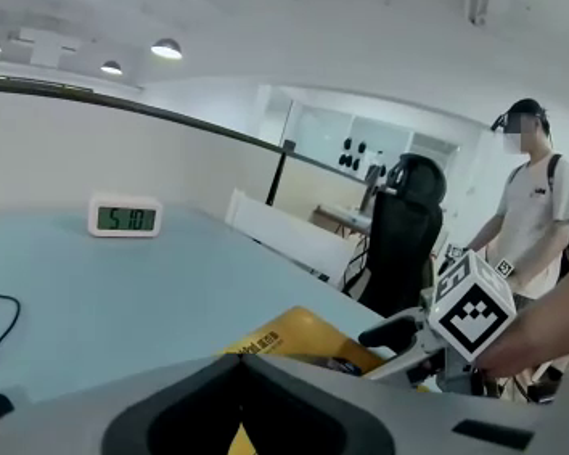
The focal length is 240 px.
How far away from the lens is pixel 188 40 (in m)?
4.209

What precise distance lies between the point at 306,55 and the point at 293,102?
1.751 m

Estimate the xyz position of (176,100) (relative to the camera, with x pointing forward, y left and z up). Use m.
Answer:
(4.872, 2.397, 2.992)

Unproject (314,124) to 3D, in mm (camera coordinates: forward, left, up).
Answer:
(4993, -670, 2162)

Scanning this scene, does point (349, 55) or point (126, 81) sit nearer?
point (349, 55)

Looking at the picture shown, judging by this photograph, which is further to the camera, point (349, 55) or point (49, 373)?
point (349, 55)

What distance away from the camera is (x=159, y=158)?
589 mm

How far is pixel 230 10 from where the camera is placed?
3438 mm

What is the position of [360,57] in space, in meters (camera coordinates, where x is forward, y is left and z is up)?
(2.948, -1.113, 2.286)

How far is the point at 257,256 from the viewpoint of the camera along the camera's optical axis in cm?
54.4

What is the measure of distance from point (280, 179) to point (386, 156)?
410.4 cm

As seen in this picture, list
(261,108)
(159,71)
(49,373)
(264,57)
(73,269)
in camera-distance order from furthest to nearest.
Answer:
(159,71) > (261,108) > (264,57) > (73,269) > (49,373)

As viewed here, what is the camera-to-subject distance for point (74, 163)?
1.315 ft

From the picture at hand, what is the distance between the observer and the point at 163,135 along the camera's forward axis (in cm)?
57.3

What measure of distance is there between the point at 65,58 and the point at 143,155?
21.265 ft

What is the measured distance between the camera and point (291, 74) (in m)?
3.480

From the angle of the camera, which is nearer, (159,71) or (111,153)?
(111,153)

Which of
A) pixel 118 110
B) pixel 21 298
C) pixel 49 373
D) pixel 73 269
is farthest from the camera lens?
pixel 118 110

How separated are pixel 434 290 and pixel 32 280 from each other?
50.3 centimetres

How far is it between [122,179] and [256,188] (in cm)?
57.3

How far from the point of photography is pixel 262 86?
3995 mm

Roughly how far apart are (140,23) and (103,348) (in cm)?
600.6

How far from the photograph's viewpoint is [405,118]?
4169 millimetres
